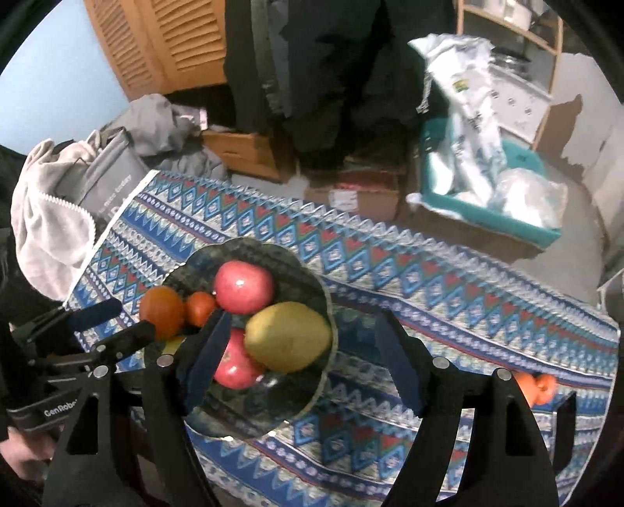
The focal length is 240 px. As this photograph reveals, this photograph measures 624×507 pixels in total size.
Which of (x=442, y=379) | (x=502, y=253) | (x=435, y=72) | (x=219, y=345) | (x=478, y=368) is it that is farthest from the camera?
(x=502, y=253)

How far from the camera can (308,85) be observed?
37.2cm

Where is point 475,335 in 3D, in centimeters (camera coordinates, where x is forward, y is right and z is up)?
(23.4, 22.1, -10.6)

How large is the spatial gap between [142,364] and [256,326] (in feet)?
0.743

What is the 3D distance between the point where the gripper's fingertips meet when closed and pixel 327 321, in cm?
10.7

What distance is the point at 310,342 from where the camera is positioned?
210mm

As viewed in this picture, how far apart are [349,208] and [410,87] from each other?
0.369 meters

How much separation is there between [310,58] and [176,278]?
41.9 centimetres

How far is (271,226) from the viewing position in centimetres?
34.7

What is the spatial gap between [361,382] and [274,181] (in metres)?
0.802

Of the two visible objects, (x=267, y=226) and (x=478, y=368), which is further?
(x=267, y=226)

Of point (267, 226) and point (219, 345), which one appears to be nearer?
point (219, 345)

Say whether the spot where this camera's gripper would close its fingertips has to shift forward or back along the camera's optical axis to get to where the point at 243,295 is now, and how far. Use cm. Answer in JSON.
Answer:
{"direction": "forward", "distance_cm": 12.8}

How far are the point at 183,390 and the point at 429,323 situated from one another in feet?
0.871

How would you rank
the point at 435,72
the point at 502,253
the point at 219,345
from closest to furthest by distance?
1. the point at 219,345
2. the point at 435,72
3. the point at 502,253

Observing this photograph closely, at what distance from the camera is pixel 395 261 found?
0.287 m

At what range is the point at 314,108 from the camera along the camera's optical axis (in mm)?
413

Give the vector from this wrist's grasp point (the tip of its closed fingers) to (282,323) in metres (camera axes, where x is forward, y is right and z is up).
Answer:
(0.084, -0.019, -0.028)

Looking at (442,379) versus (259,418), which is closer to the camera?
(442,379)

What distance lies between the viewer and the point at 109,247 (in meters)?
0.384

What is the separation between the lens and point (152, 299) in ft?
0.784

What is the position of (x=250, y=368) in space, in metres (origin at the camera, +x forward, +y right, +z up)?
(0.219, -0.052, -0.117)

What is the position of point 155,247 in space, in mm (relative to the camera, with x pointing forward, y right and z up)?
(382, -266, 9)

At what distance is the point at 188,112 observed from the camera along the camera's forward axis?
74.8 cm

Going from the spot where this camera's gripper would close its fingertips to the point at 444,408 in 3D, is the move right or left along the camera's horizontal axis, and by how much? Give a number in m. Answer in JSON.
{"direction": "right", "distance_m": 0.041}

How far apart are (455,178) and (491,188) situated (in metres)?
0.086

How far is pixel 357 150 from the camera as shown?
30.40 inches
